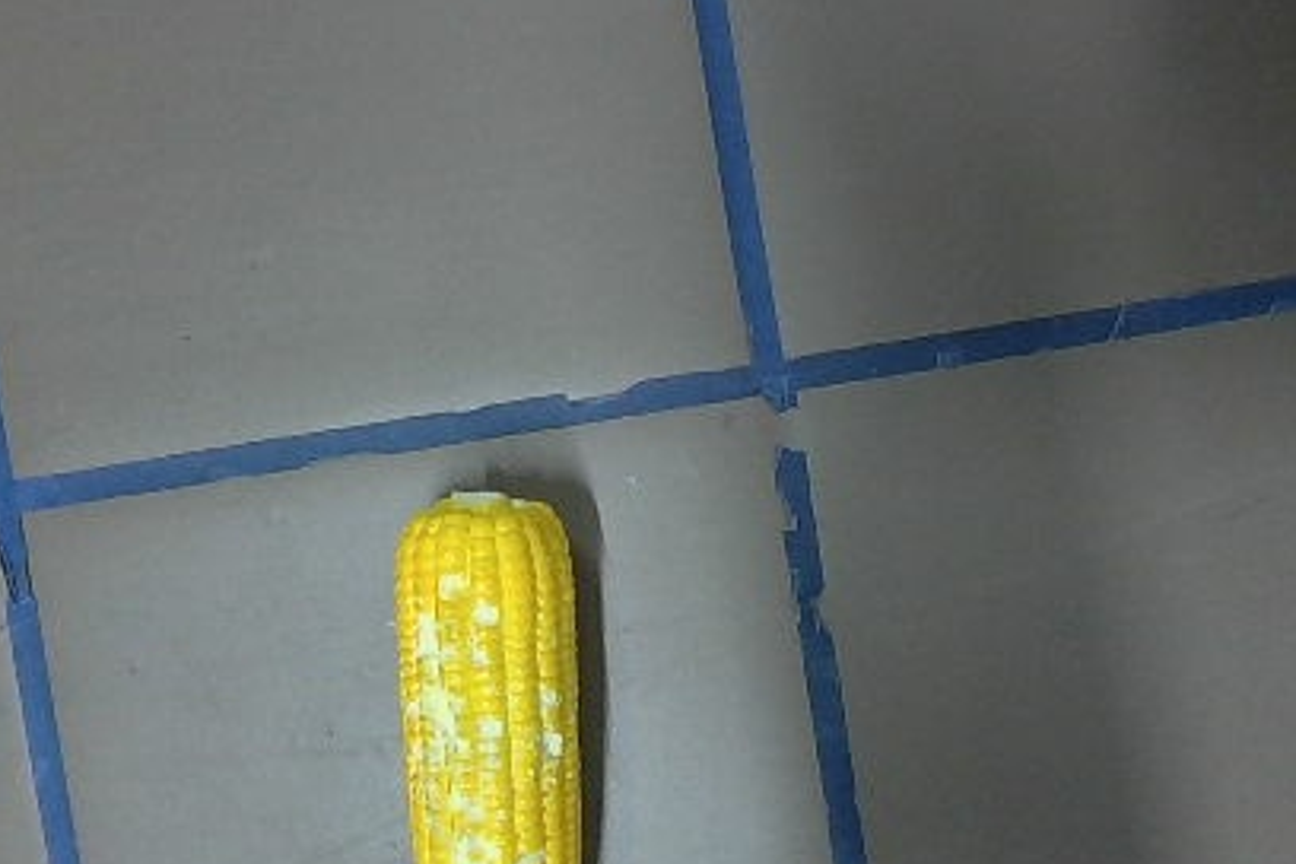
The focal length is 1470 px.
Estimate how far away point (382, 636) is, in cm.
45.0
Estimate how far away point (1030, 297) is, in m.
0.438
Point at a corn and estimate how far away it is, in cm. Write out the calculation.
Position in the image: (484, 563)
Edges: (410, 813), (578, 805)
Apparent size = √((578 - 410)² + (813 - 805)²) = 168 px
True size ≈ 4.7 cm
Distance from the camera = focal length × true size / apparent size = 1470 × 4.7 / 168 = 41.1 cm
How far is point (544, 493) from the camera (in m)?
0.446
